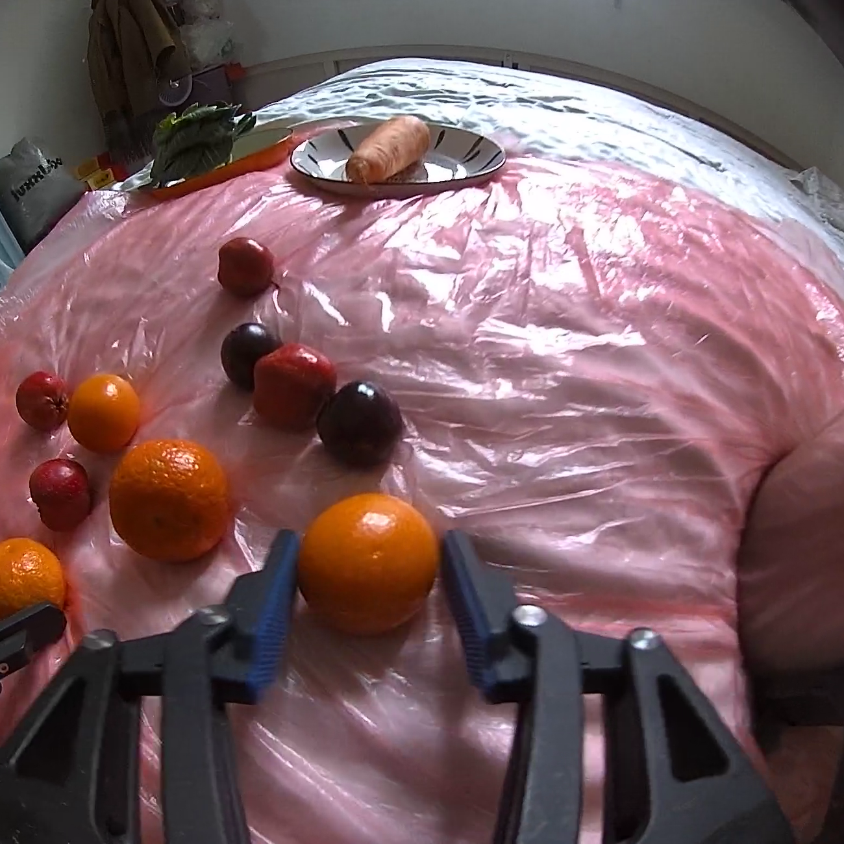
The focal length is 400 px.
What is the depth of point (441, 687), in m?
0.09
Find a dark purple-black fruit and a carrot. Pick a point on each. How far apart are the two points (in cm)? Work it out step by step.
Dark purple-black fruit: at (358, 423), depth ≈ 13.5 cm
Carrot: at (398, 141), depth ≈ 25.3 cm
Difference across the image ≈ 22.9 cm
Depth difference = 25.3 - 13.5 = 11.8 cm
Total distance = √(difference across the image² + depth difference²) = √(22.9² + 11.8²) = 25.8 cm
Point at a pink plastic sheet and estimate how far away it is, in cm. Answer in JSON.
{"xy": [600, 350], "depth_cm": 15.0}
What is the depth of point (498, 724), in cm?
8.6
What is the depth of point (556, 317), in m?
0.16
